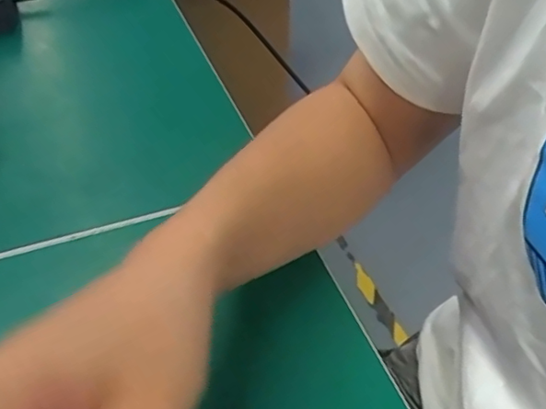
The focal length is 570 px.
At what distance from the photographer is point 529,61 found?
0.243m

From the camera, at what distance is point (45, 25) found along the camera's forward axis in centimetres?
59.4

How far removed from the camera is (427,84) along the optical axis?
31.2 centimetres

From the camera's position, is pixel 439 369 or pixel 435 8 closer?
pixel 435 8

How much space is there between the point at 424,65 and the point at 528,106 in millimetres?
69

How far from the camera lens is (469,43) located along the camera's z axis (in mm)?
282

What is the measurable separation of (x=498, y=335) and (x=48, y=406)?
25.3cm

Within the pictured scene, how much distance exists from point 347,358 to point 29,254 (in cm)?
20.5

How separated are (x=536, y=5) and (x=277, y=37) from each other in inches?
46.53

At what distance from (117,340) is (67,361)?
0.017 meters

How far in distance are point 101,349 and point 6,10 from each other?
1.589 feet

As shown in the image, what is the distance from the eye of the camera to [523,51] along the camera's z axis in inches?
9.73

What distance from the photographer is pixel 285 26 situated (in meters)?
1.372

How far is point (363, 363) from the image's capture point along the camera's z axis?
0.992 ft

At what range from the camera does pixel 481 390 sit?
1.174 ft

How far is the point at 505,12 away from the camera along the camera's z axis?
0.828ft

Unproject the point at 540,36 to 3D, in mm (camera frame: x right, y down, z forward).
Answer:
(106, -67, 237)

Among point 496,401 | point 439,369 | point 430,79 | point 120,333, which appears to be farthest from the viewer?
point 439,369

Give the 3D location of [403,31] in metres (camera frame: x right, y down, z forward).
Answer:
(0.066, -0.087, 0.298)

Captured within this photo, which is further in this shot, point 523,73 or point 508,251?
point 508,251

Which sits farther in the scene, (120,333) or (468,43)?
(468,43)

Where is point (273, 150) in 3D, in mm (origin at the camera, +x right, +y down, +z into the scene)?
(0, -30, 319)

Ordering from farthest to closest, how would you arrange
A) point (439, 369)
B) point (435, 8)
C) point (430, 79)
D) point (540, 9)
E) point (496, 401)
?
point (439, 369) → point (496, 401) → point (430, 79) → point (435, 8) → point (540, 9)
